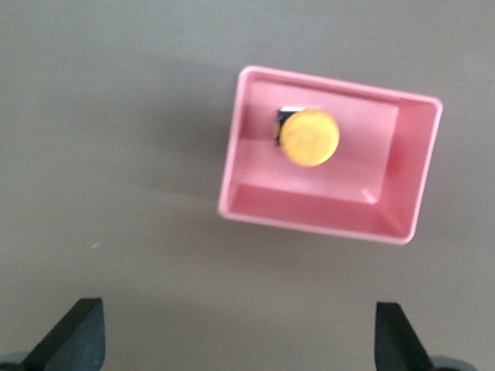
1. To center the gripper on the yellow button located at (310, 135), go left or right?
The yellow button located at (310, 135) lies to the gripper's right.
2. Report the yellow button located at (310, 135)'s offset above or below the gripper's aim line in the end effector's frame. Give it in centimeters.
The up/down offset of the yellow button located at (310, 135) from the tool axis, in the tool frame, is 4.8 centimeters up.
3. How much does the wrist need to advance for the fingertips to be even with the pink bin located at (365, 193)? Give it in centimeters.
Depth-wise, along the approach, the pink bin located at (365, 193) lies in front of the fingers by 24.0 centimeters.
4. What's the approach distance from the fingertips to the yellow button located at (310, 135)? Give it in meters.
Only counting the approach direction, the yellow button located at (310, 135) is forward of the fingertip plane by 0.156 meters.
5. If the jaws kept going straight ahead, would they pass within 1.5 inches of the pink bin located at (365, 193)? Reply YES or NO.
NO
